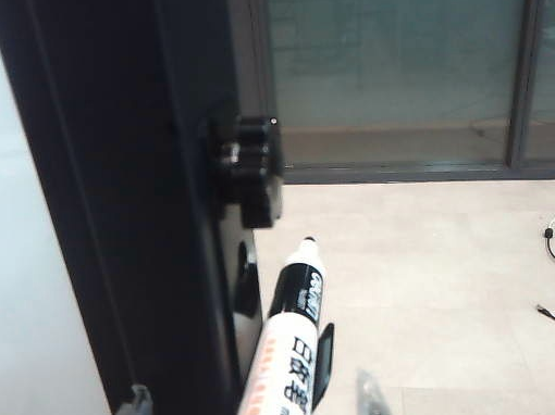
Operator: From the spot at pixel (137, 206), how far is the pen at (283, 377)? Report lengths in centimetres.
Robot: Close to 4.9 cm.
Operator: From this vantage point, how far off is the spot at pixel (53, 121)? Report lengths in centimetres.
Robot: 8.4 cm.
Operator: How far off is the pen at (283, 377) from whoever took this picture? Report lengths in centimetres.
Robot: Its depth is about 10.6 cm.
